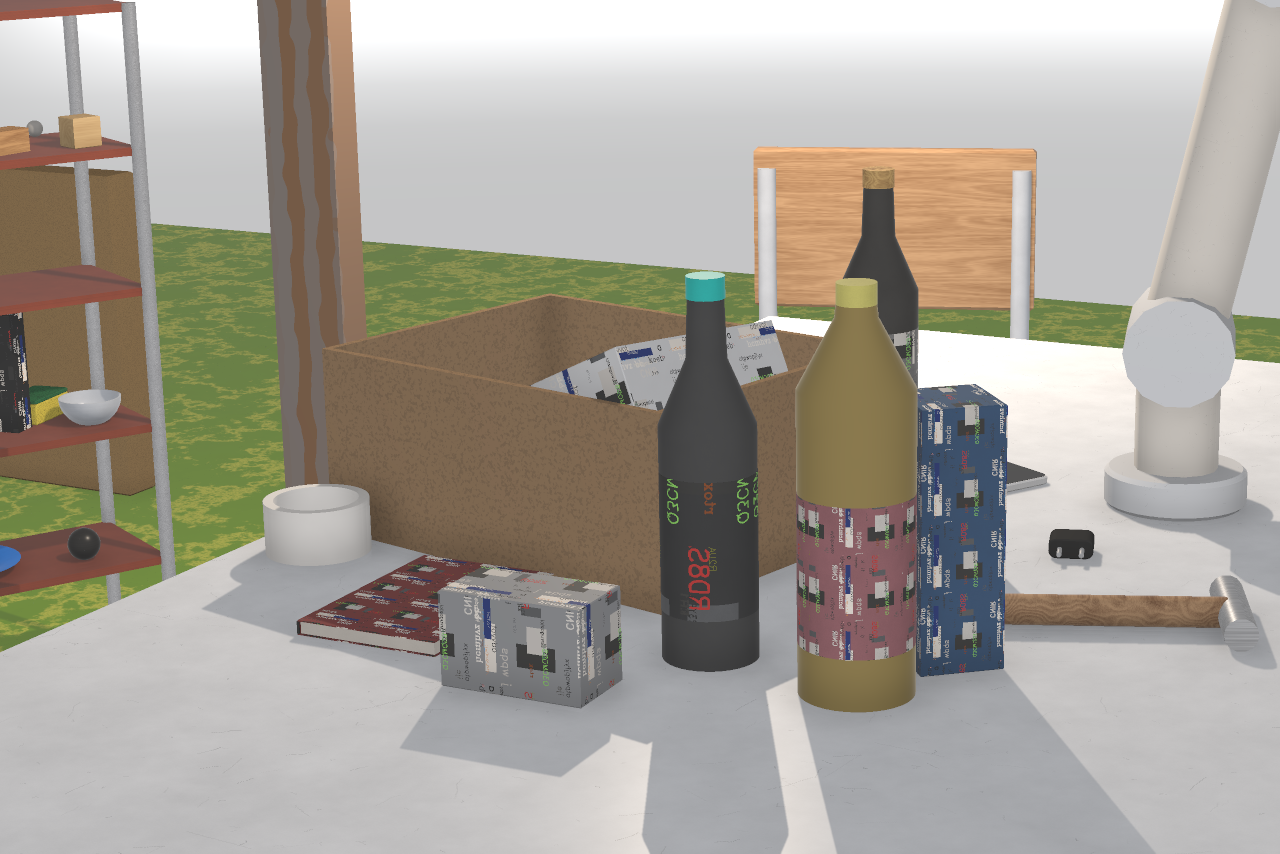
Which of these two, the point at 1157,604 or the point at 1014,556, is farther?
the point at 1014,556

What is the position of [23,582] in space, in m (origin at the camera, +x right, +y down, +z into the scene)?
(-0.938, 0.236, 3.881)

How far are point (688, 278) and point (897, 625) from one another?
11.83 inches

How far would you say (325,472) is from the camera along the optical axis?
351.3 centimetres

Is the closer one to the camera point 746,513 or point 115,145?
point 746,513

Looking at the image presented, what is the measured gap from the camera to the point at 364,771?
1.773 metres

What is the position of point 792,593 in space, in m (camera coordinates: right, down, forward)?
(0.127, 0.139, 2.131)

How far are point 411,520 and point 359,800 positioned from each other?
567mm

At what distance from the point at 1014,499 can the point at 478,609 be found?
67.8 cm

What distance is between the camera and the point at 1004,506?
1910mm

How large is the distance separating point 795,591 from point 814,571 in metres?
0.288

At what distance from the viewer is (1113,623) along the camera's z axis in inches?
79.60

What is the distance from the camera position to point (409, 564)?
2.189m

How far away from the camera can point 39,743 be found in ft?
6.027

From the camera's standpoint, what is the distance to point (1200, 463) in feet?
7.608

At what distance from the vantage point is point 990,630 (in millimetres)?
1933
